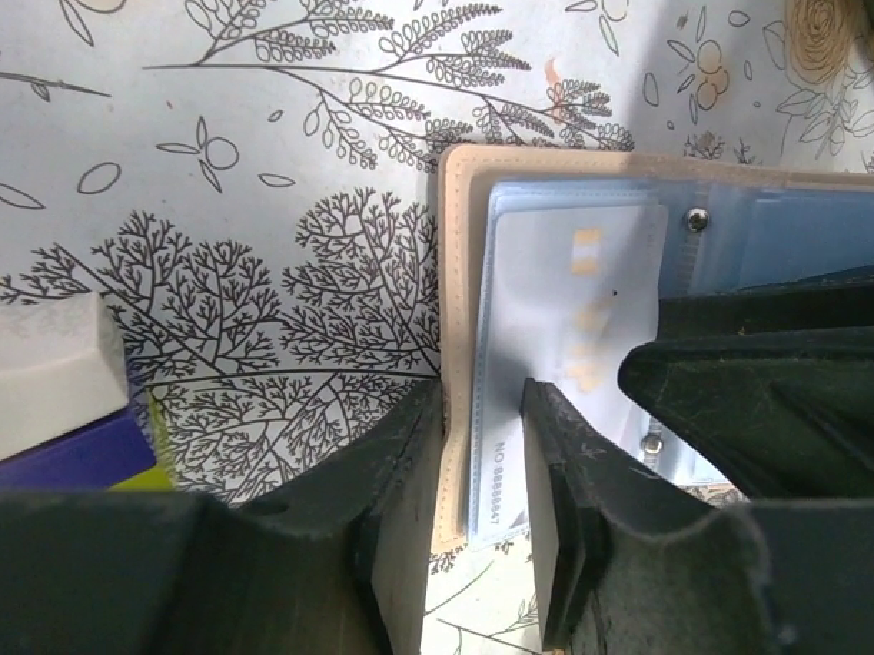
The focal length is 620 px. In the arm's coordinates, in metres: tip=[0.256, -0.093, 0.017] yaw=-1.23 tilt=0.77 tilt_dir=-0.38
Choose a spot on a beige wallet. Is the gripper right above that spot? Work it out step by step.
Beige wallet: at (477, 165)
Where the gripper would land: (484, 394)
Error right in the picture ≈ 0.000 m
Error up in the picture ≈ 0.054 m
Picture right, in the arm's axes = (cos(yaw), sin(yaw)) = (cos(-1.23), sin(-1.23)) = (0.334, -0.942)
Picture up, in the arm's axes = (-sin(yaw), cos(yaw)) = (0.942, 0.334)
Move = error right × picture right + error up × picture up = 0.000 × (0.334, -0.942) + 0.054 × (0.942, 0.334) = (0.051, 0.018) m
Target = tip + move = (0.256, -0.093) + (0.051, 0.018) = (0.307, -0.075) m
Distance to move = √(0.051² + 0.018²) = 0.054 m
Lined up (within 0.02 m)? 0.054 ≥ 0.02, so no
